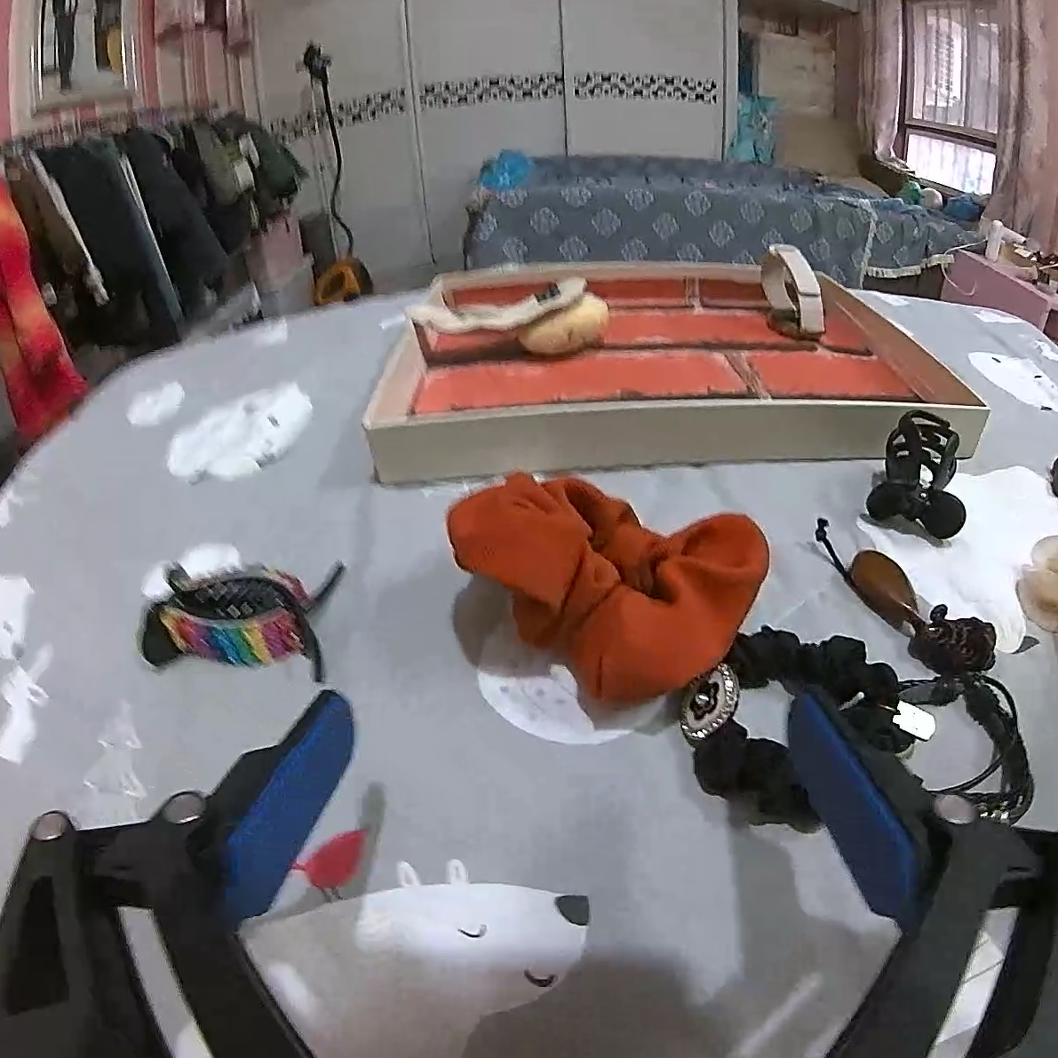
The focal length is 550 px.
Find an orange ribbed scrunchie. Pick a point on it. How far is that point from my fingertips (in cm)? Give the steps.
Where the fingertips would meet: pixel (565, 687), depth ≈ 13.1 cm
Orange ribbed scrunchie: pixel (643, 608), depth ≈ 14.6 cm
Ahead = object depth - fingertip depth = 14.6 - 13.1 = 1.5 cm
Right of the fingertips ≈ 2.1 cm
Down from the fingertips ≈ -1.7 cm
Straight-line distance = √(ahead² + right² + down²) = √(1.5² + 2.1² + (-1.7)²) = 3.1 cm
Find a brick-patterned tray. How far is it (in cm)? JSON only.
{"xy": [692, 377], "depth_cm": 31.3}
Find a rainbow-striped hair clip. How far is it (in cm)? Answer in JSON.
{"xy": [248, 613], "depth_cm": 17.3}
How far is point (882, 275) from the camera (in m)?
1.495
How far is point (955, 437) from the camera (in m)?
0.195
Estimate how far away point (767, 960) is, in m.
0.101
